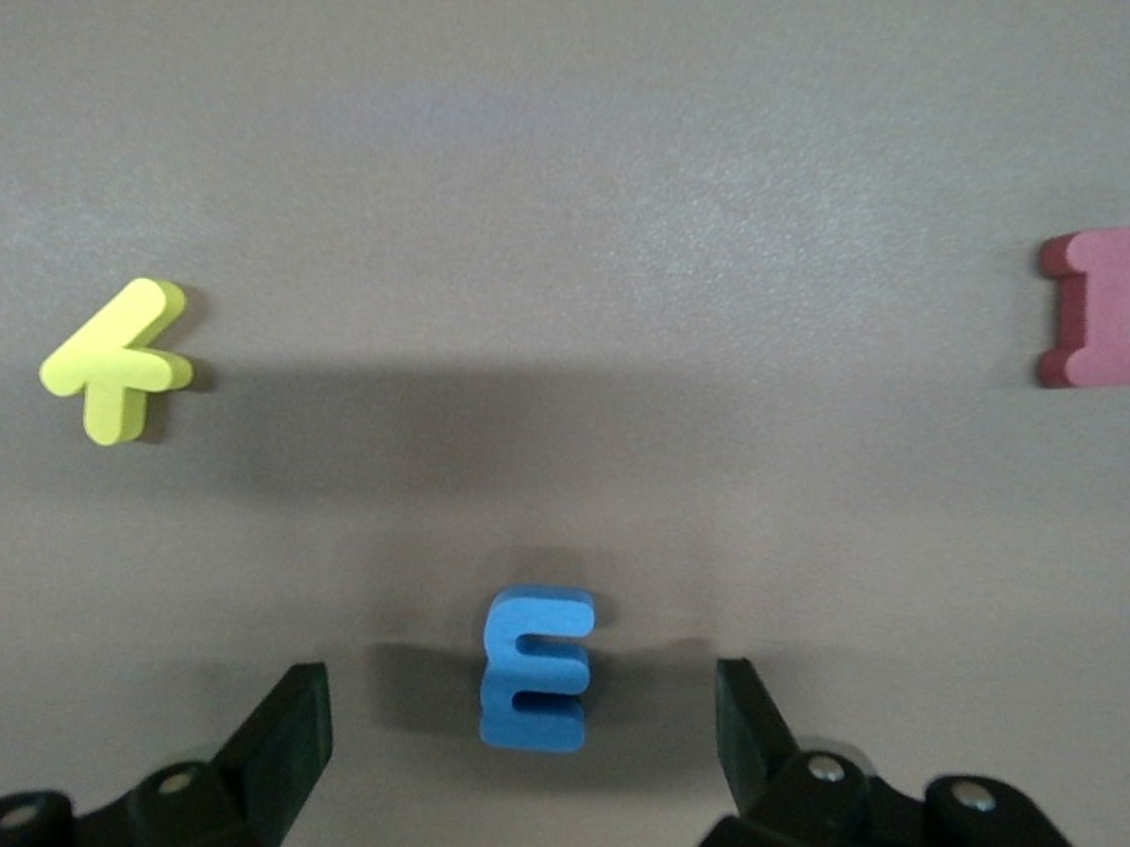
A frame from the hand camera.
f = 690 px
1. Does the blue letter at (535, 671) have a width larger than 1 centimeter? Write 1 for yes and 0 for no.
1
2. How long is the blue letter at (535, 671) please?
roughly 3.8 centimeters
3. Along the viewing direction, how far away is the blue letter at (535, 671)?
roughly 14.9 centimeters
